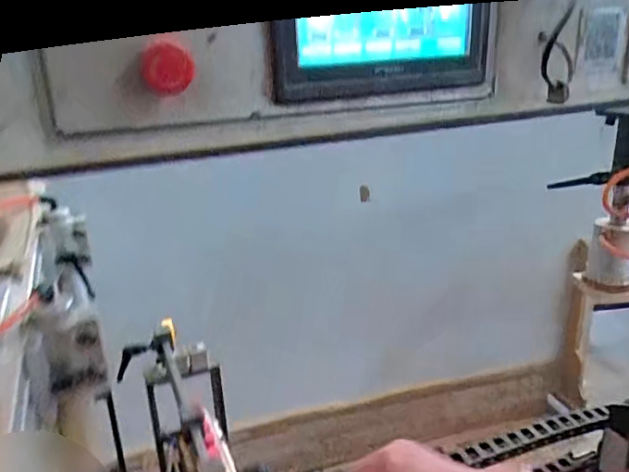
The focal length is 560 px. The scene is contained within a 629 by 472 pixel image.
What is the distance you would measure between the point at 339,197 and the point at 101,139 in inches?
37.52

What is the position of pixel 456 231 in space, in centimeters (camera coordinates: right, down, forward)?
(38.7, -1.1, 152.0)

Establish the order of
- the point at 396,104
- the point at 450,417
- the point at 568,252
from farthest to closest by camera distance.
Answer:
the point at 450,417 → the point at 568,252 → the point at 396,104

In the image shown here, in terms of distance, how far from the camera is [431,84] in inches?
18.96

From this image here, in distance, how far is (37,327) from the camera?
1.539 ft

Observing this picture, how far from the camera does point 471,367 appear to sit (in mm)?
2061

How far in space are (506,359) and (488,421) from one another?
230mm

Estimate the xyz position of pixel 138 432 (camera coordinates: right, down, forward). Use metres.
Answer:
(-0.300, 0.335, 0.949)

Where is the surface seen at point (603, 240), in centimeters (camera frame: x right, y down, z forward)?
(47.2, 0.7, 91.0)

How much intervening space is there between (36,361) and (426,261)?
1266 millimetres

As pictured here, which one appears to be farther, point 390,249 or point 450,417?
point 450,417

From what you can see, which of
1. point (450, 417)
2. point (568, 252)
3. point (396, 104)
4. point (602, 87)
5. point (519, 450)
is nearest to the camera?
point (396, 104)

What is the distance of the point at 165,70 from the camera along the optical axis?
1.209 ft

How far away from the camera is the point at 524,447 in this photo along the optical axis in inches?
59.88

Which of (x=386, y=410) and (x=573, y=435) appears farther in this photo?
(x=386, y=410)

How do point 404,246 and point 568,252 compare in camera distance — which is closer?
point 404,246

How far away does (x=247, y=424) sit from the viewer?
1.622 m

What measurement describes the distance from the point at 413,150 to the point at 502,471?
68.0cm

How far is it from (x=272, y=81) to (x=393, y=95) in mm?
111

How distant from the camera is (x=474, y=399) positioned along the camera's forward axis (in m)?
1.945

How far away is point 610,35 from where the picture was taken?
637mm

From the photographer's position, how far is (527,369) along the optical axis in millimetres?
2034

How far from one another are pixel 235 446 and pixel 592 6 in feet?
4.599
